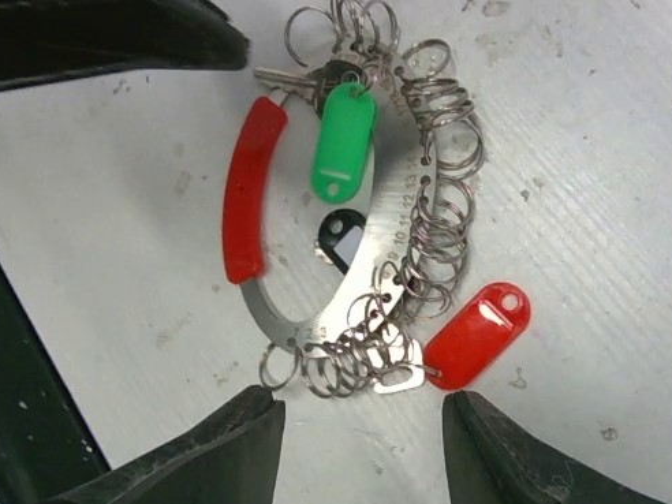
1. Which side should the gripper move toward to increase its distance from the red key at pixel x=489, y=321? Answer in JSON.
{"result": "left"}
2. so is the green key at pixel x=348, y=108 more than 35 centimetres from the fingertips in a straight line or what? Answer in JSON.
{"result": false}
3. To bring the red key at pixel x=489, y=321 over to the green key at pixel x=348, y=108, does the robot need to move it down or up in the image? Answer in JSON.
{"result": "up"}
